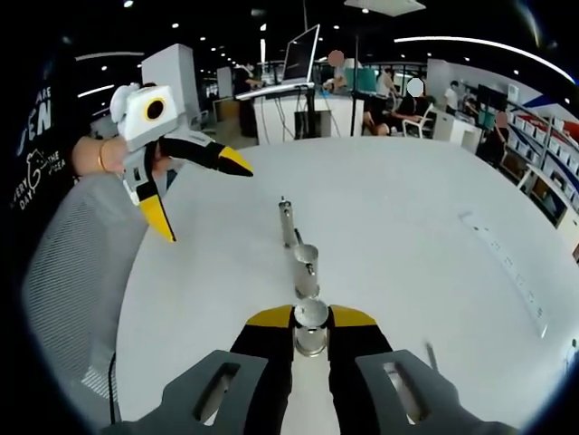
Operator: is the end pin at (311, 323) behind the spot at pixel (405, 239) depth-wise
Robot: No
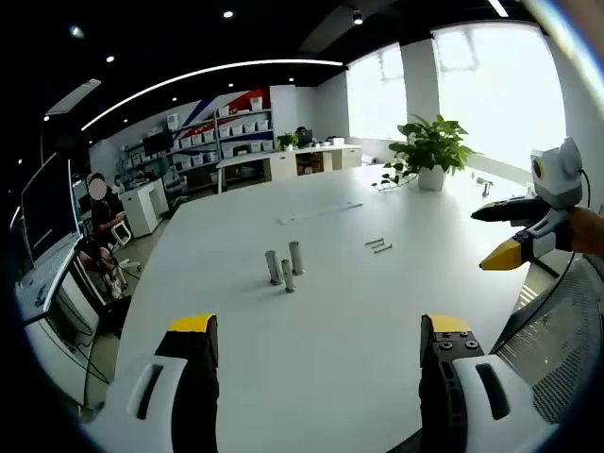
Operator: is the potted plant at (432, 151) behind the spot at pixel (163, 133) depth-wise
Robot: No
